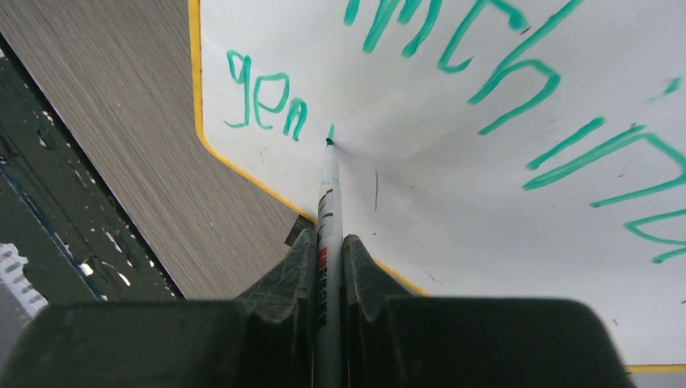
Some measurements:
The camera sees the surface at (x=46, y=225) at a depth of 29 cm.
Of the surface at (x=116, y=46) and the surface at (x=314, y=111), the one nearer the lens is the surface at (x=314, y=111).
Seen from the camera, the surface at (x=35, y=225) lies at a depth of 29 cm.
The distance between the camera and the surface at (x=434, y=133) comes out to 14 cm.
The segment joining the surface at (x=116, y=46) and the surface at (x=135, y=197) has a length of 12 cm.
